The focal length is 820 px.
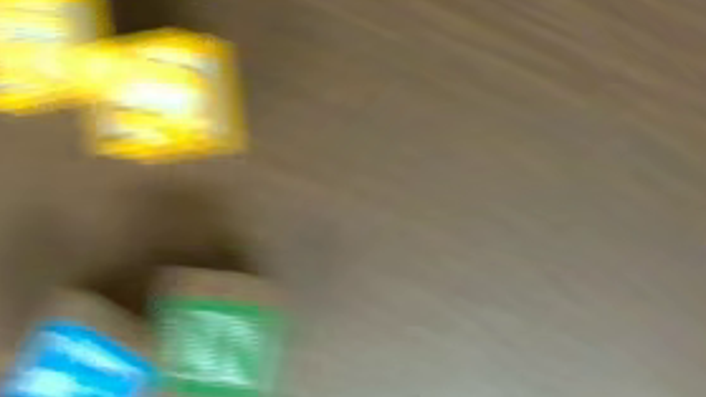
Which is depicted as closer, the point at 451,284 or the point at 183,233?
the point at 183,233

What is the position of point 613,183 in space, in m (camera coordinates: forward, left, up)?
(0.285, -0.085, 0.005)

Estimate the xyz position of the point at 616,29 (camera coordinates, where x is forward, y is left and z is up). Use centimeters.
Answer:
(27.3, -8.2, 5.4)

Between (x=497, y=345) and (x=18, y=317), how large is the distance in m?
0.160

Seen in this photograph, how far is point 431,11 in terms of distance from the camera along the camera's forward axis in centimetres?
25.9

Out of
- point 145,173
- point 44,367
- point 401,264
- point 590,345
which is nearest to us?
point 44,367

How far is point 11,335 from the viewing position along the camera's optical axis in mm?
252

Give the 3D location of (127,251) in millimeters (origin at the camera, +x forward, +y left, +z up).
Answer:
(254, 72, -17)

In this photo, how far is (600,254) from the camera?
289 mm

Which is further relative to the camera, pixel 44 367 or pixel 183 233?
pixel 183 233

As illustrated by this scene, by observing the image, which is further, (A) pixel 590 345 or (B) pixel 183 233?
(A) pixel 590 345

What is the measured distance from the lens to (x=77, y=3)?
0.678 ft

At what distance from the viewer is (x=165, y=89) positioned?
216 mm

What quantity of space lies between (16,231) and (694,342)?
9.30 inches

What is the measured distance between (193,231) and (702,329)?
183 millimetres

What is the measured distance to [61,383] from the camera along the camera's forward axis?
0.228 metres

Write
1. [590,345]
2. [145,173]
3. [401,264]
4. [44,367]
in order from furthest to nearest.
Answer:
[590,345] > [401,264] > [145,173] > [44,367]

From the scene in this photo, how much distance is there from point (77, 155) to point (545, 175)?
0.495 ft

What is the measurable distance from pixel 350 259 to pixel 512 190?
58 millimetres

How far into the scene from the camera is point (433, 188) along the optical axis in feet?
0.892

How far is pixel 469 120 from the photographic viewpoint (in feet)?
0.884

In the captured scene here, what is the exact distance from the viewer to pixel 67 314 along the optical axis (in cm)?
23.0

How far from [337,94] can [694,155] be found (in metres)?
0.124
